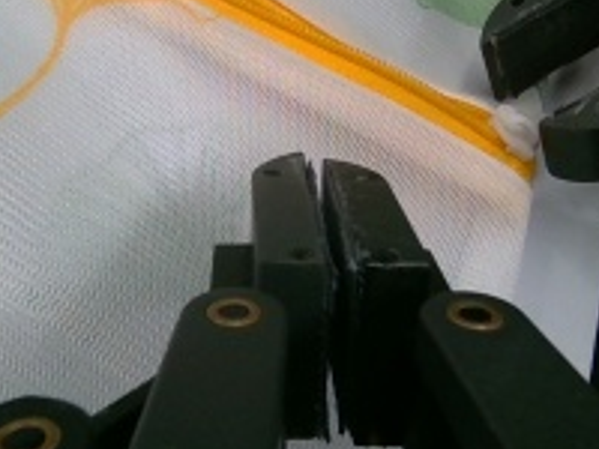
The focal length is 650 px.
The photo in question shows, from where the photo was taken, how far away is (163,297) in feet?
0.329

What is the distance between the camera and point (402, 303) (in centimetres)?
6.7

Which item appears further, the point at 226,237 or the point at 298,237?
the point at 226,237

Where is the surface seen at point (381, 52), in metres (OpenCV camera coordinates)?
(0.018, -0.038, 0.143)

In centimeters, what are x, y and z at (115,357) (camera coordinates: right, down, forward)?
(-2.7, 1.9, 9.3)

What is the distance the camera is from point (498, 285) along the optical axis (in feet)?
0.420

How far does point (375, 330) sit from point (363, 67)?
8.3 cm

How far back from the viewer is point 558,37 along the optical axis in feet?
0.477

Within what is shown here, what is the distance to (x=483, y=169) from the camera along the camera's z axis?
0.454 feet

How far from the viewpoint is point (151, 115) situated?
0.113 meters

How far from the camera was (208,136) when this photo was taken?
11.6cm

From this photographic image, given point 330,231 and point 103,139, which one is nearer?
point 330,231

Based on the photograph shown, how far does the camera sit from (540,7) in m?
0.141

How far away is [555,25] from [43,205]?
11.3cm

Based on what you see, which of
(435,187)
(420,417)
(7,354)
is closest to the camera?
(420,417)

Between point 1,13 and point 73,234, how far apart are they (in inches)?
1.71

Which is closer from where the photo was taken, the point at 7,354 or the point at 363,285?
the point at 363,285

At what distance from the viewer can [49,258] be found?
9.5 centimetres

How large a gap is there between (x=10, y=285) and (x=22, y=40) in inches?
1.76

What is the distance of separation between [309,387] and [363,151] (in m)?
0.068

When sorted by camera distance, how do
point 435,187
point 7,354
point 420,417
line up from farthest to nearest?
point 435,187 > point 7,354 > point 420,417

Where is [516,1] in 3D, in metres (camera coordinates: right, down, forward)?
(0.048, -0.049, 0.145)

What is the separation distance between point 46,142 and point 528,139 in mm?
100
